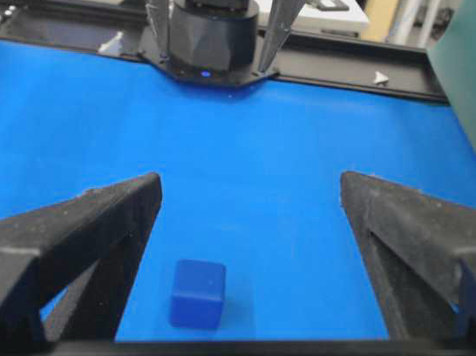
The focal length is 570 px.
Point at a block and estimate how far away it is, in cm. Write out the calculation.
Pixel: (198, 293)
Edge pixels: (194, 329), (202, 261)
Apparent span = √((202 − 194)² + (329 − 261)²) = 68 px
True span ≈ 5.2 cm
Depth = focal length × true span / apparent span = 570 × 5.2 / 68 = 43.6 cm
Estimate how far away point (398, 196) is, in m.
0.122
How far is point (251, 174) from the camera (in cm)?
61.6
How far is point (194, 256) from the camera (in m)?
0.504
